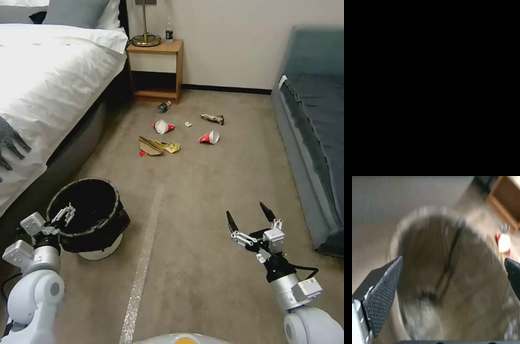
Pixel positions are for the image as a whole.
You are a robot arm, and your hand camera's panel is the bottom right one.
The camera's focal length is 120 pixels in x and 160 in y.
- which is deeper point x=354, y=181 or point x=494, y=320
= point x=354, y=181
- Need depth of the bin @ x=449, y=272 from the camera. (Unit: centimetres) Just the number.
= 31.4
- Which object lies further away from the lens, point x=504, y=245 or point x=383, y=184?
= point x=504, y=245
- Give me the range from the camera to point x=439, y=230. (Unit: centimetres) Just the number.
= 23.6
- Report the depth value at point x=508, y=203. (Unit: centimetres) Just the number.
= 116.3
